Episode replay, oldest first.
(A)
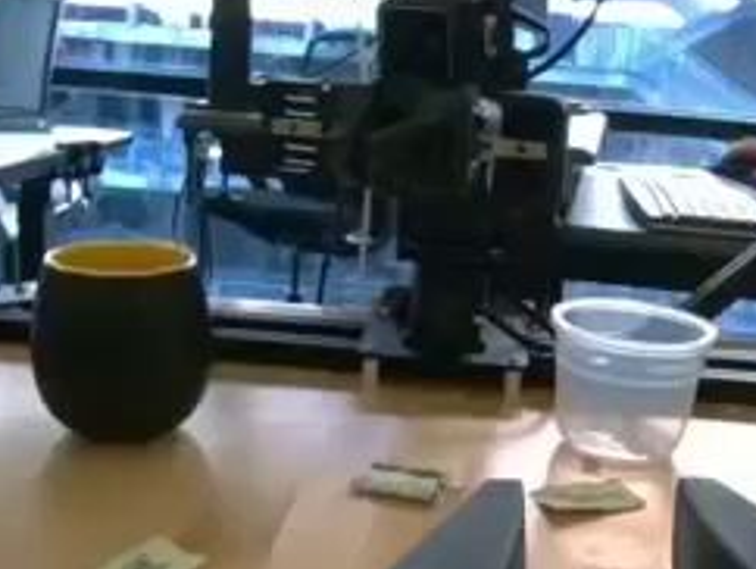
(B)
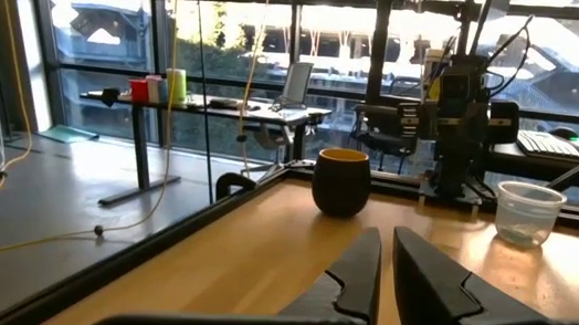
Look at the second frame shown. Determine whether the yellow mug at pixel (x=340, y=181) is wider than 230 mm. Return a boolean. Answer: false
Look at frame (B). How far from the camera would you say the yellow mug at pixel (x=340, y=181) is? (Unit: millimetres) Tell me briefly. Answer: Depth: 597 mm.
